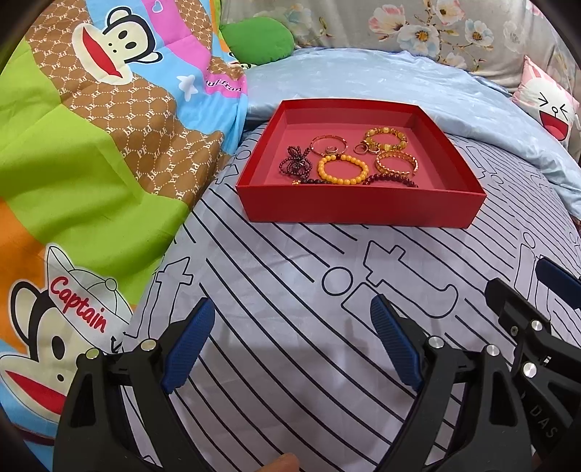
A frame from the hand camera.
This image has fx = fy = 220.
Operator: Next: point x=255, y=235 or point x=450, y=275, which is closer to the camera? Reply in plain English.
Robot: From the camera's viewpoint, the closer of point x=255, y=235 and point x=450, y=275 is point x=450, y=275.
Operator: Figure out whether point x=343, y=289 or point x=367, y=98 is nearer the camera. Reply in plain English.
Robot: Of point x=367, y=98 and point x=343, y=289, the camera is closer to point x=343, y=289.
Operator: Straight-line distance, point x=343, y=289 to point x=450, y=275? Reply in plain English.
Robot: The actual distance between point x=343, y=289 and point x=450, y=275 is close to 10.2 centimeters.
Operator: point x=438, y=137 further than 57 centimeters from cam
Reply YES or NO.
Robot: NO
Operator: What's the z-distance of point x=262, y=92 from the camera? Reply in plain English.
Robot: From where the picture was taken, point x=262, y=92 is about 39.9 centimeters away.
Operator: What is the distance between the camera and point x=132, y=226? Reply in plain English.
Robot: Along the camera's viewing axis, point x=132, y=226 is 21.6 centimeters out.
